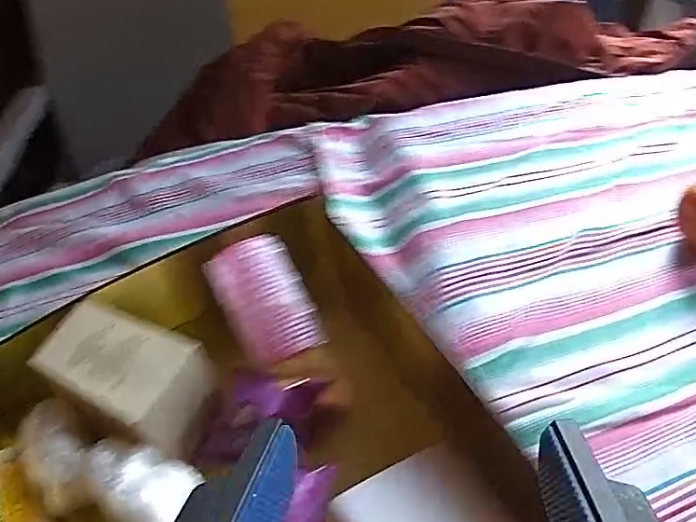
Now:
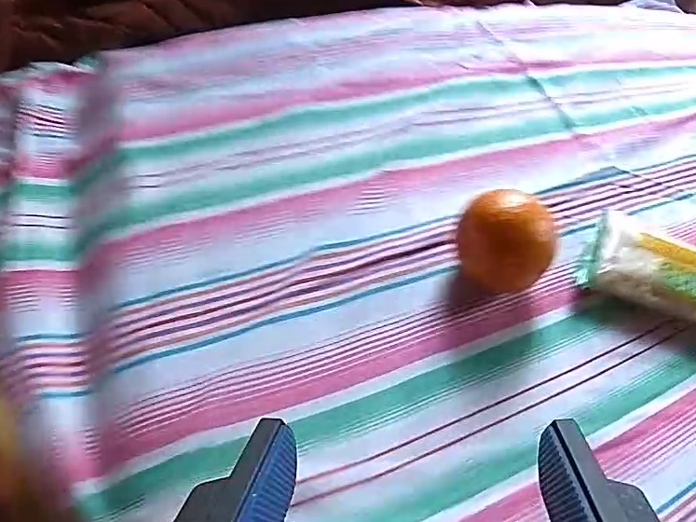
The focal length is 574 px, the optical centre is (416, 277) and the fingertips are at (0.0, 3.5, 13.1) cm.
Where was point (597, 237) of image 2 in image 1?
out of view
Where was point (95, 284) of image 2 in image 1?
[414, 259]
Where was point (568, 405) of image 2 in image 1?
out of view
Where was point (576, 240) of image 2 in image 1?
out of view
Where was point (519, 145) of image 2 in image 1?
out of view
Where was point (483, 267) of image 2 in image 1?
out of view
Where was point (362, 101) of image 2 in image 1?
[588, 141]
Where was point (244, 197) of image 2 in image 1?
[519, 202]
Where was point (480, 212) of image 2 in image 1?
[691, 193]
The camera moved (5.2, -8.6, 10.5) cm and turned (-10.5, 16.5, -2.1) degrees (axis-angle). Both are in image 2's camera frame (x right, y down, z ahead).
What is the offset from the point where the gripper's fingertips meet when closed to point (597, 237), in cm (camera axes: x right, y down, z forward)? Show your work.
Same point in image 1: out of view, so can't triangulate
Depth by eye ~ 30.1 cm
Right of the camera ~ 9.9 cm
Down from the camera ~ -2.2 cm
From the fingertips = (right, down, depth) - fingertips = (9.9, -2.2, 30.1) - (0.0, 3.5, 13.1) = (9.9, -5.7, 17.0) cm
Between the fingers? no
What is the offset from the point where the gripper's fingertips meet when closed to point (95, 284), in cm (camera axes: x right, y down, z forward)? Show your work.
Same point in image 1: (414, 259)
Lens distortion: too large to triangulate
Depth by eye ~ 24.8 cm
Right of the camera ~ -15.6 cm
Down from the camera ~ 0.3 cm
From the fingertips = (right, down, depth) - fingertips = (-15.6, 0.3, 24.8) - (0.0, 3.5, 13.1) = (-15.6, -3.2, 11.7) cm
Between the fingers? no
